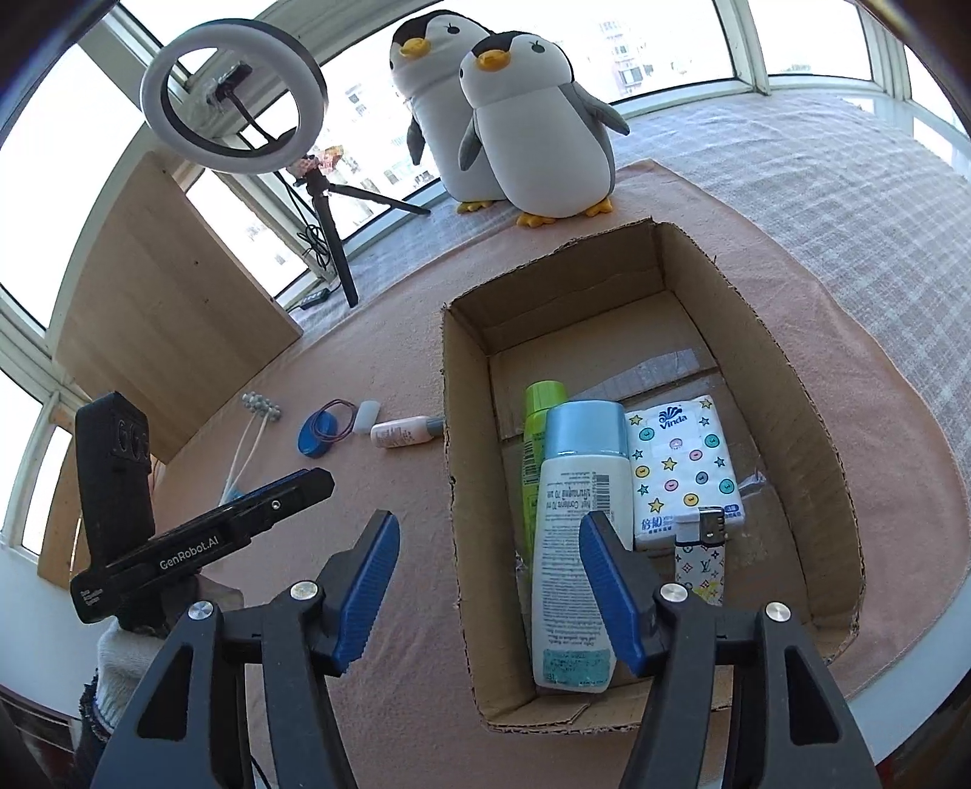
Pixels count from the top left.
the blue cap at pixel [581, 425] real-world length = 4.1 centimeters.
closer one (the blue cap at pixel [581, 425], the box at pixel [629, 297]) = The blue cap.
the patterned lighter at pixel [699, 541] distance from viewpoint = 13.6 centimeters.
